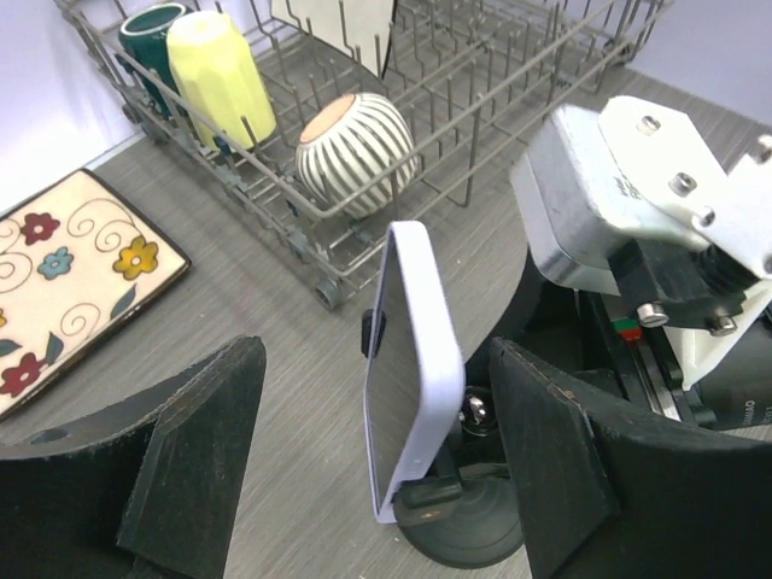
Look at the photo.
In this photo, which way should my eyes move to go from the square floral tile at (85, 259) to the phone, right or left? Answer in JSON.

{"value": "right"}

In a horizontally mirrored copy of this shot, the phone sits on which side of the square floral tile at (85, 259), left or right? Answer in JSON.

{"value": "left"}

